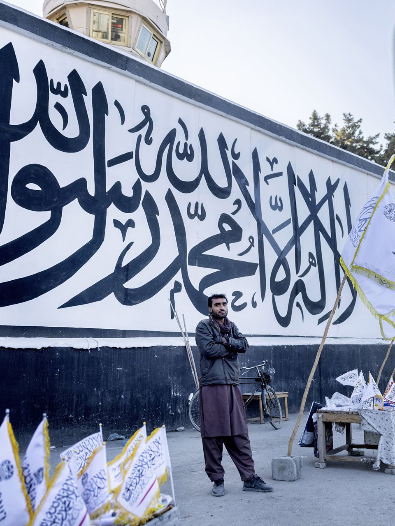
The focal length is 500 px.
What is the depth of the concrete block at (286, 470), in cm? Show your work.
Edges: (271, 468), (301, 468)
Actual span ~ 27.9 cm
Span in pixels = 301 - 271 = 30 px
Distance from the camera = focal length * actual span / span in pixels = 500 * 27.9 / 30 = 465.0 cm
